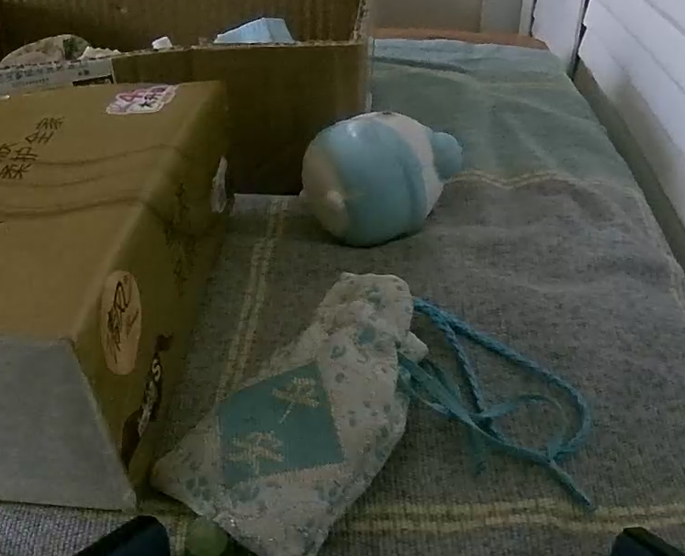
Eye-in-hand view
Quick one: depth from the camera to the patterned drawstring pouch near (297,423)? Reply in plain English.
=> Looks like 15.2 centimeters.
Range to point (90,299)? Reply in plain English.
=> It's 13.2 centimeters away.
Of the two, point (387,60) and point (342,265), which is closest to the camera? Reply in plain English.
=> Point (342,265), it seems.
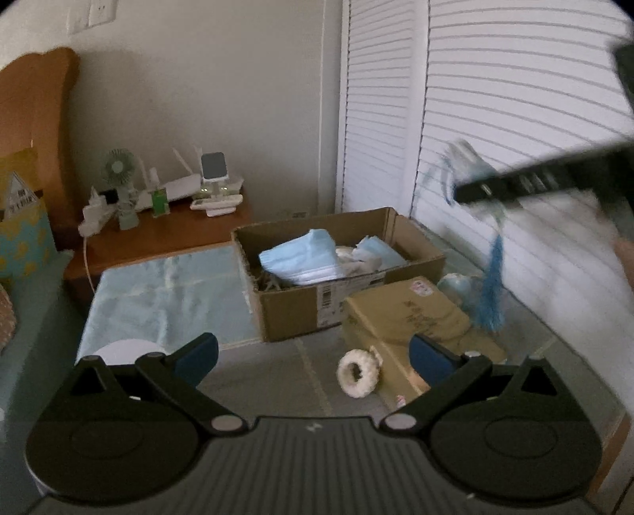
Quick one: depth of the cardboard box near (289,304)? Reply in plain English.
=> Looks like 27.1 centimeters.
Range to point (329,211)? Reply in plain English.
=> It's 108.7 centimeters away.
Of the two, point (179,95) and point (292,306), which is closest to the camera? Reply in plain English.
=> Point (292,306), it seems.
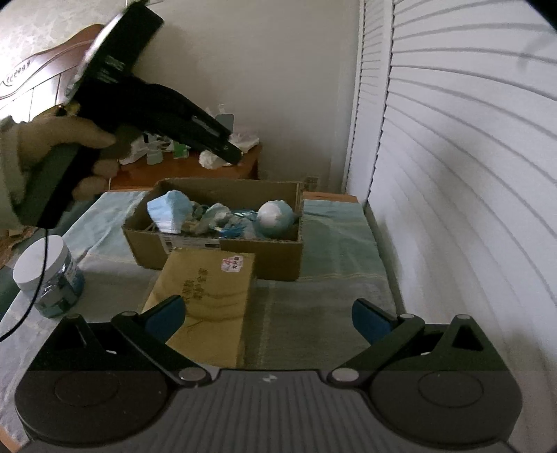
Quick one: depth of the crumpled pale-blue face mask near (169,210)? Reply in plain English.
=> Looks like 27.7 centimeters.
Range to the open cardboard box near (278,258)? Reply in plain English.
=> It's 28.9 centimeters away.
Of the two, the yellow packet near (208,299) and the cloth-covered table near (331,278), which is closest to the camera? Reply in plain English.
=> The yellow packet, it seems.
